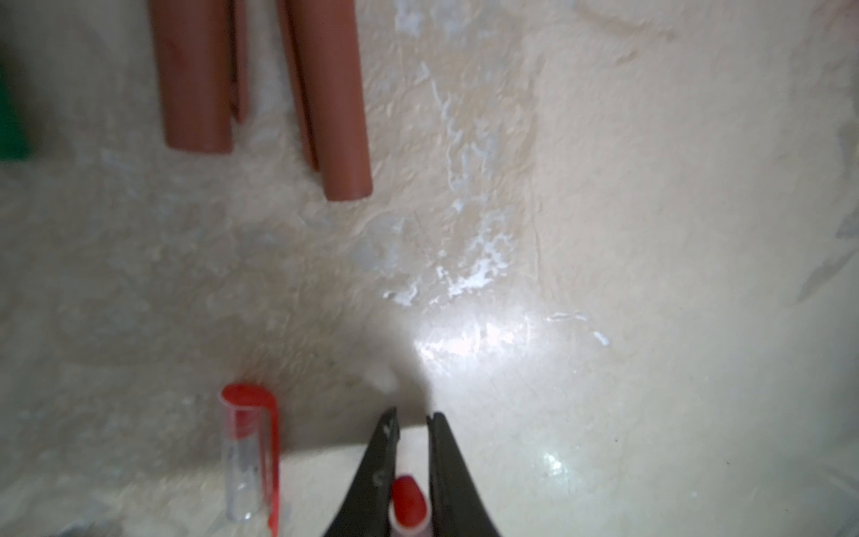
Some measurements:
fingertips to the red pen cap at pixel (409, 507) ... 24 millimetres
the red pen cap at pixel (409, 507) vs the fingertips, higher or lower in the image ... lower
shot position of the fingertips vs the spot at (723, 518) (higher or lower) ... higher
